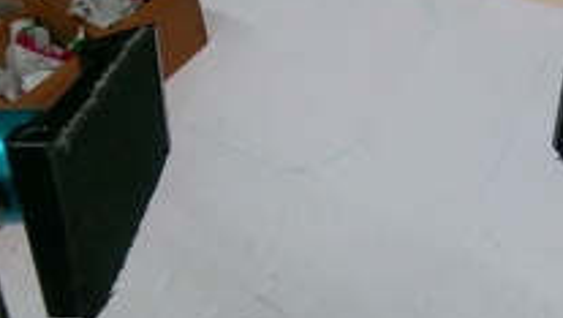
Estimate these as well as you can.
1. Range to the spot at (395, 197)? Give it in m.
0.292
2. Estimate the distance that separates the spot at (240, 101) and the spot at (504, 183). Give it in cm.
15.3
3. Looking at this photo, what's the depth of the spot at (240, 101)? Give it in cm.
34.7
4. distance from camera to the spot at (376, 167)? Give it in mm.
305
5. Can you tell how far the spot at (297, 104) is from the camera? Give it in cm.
34.0
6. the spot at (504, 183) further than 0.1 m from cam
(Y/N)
Y
